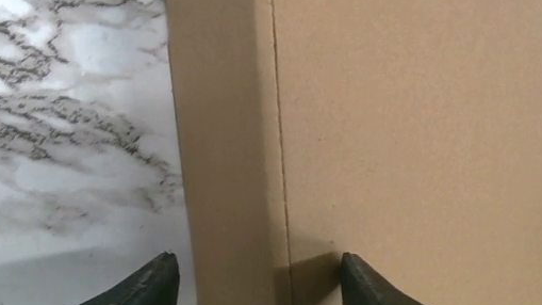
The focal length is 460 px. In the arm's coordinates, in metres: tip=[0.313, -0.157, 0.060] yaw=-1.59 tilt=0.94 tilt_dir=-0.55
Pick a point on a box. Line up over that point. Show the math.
Box: pixel (403, 71)
Where the gripper would land: (257, 263)
Offset right in the image ≈ 0.049 m
Offset up in the image ≈ 0.063 m
Image right, in the arm's axes = (cos(yaw), sin(yaw)) = (cos(-1.59), sin(-1.59)) = (-0.019, -1.000)
Image up, in the arm's axes = (-sin(yaw), cos(yaw)) = (1.000, -0.019)
Move = offset right × image right + offset up × image up = 0.049 × (-0.019, -1.000) + 0.063 × (1.000, -0.019) = (0.062, -0.050) m
New position = tip + move = (0.313, -0.157) + (0.062, -0.050) = (0.375, -0.207) m
Distance to move = √(0.062² + (-0.050)²) = 0.080 m
Already lined up (within 0.02 m)? 0.080 ≥ 0.02, so no
